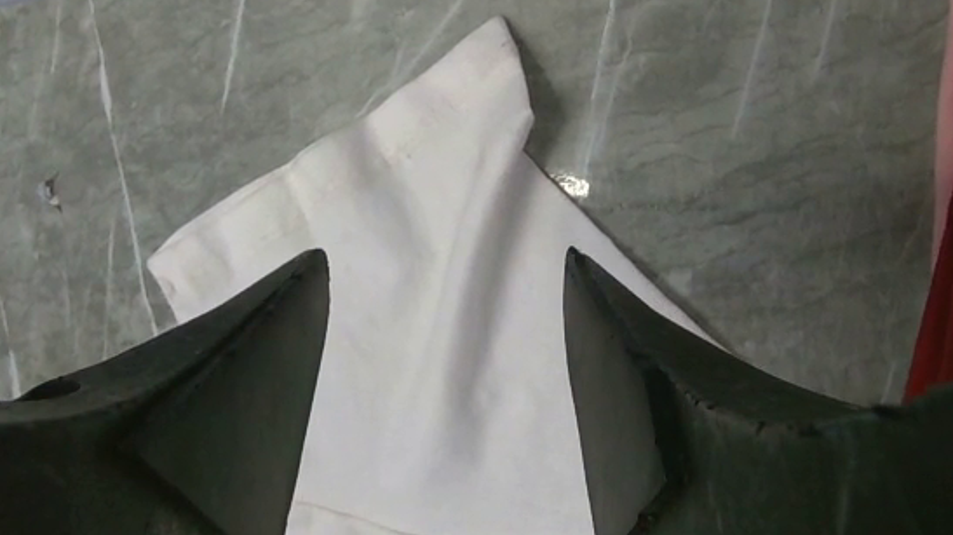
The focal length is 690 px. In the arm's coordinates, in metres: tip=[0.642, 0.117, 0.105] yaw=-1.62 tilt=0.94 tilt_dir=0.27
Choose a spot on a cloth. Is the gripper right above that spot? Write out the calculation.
Cloth: at (439, 495)
Where the gripper would land: (552, 238)
Offset right in the picture ≈ -0.042 m
Offset up in the picture ≈ -0.094 m
Picture right, in the arm's axes = (cos(yaw), sin(yaw)) = (cos(-1.62), sin(-1.62)) = (-0.049, -0.999)
Picture up, in the arm's axes = (-sin(yaw), cos(yaw)) = (0.999, -0.049)
Move = offset right * picture right + offset up * picture up = -0.042 * (-0.049, -0.999) + (-0.094) * (0.999, -0.049) = (-0.092, 0.047) m
Target = tip + move = (0.642, 0.117) + (-0.092, 0.047) = (0.550, 0.164) m
Distance to move = sqrt((-0.092)^2 + 0.047^2) = 0.103 m
Lined up (within 0.02 m)? 0.103 >= 0.02, so no
